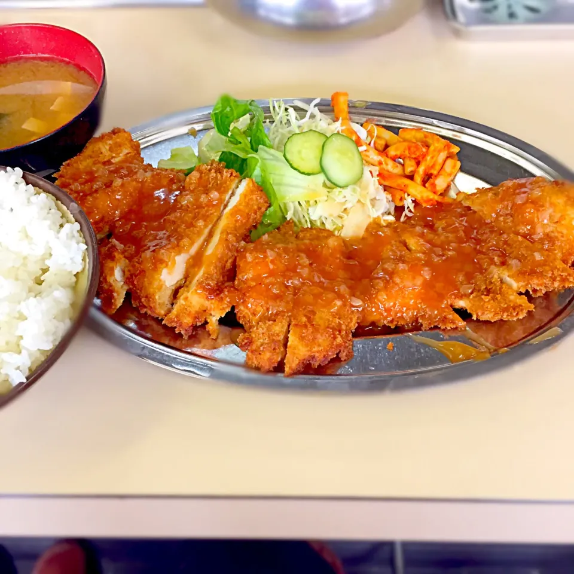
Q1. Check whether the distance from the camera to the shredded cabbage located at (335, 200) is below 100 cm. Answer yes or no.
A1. yes

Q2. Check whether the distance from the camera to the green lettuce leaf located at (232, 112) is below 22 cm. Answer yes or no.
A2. no

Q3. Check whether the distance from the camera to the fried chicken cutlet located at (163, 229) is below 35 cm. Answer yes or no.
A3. no

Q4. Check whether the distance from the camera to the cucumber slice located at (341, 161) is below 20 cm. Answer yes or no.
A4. no

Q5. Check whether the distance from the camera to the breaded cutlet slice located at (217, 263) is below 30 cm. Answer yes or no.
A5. no

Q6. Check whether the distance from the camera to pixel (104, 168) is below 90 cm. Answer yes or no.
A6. yes

